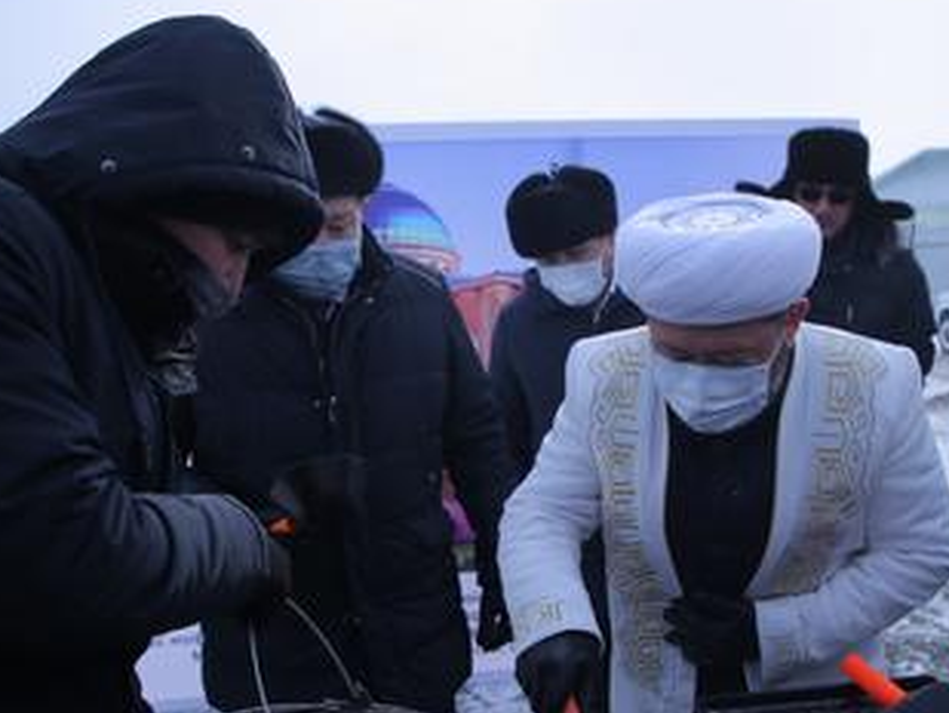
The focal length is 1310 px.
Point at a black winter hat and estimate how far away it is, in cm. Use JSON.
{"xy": [833, 167], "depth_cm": 297.8}
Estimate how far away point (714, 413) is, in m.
1.64
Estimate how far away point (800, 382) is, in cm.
167.2
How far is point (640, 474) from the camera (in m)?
1.70
